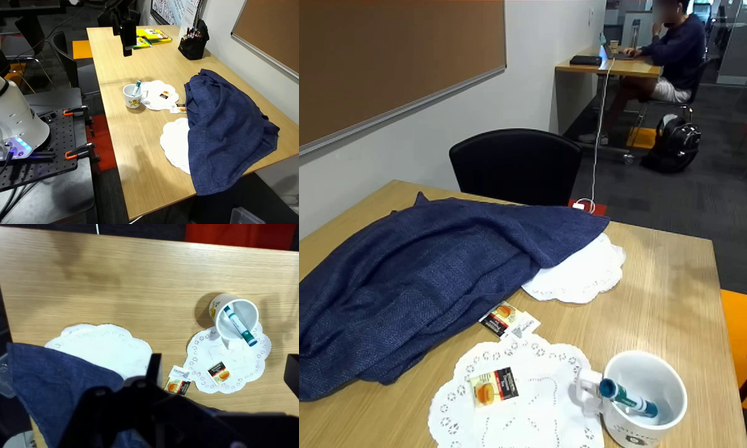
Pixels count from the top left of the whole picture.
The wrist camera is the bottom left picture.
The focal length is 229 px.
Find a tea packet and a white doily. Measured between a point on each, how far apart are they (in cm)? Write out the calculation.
Tea packet: at (219, 373), depth ≈ 64.0 cm
White doily: at (231, 364), depth ≈ 63.6 cm
Difference in the image plane ≈ 4.3 cm
Depth difference = 64.0 - 63.6 = 0.4 cm
Straight-line distance = sqrt(difference in the image plane^2 + depth difference^2) = sqrt(4.3^2 + 0.4^2) = 4.3 cm
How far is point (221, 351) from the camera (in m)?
0.612
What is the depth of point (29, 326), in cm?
49.7
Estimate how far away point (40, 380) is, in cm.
55.0
